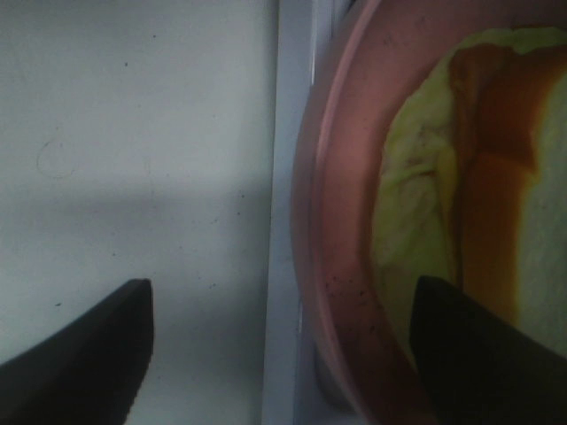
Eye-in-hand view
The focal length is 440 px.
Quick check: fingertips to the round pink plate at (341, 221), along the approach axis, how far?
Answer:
Roughly 3.6 cm
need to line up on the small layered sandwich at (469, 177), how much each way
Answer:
6.5 cm right; 2.3 cm up
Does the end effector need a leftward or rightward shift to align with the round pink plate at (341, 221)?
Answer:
Right
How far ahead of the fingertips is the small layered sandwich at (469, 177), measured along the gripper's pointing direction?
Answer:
Roughly 4.4 cm
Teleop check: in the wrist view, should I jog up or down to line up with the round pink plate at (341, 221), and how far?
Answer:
1.0 cm up
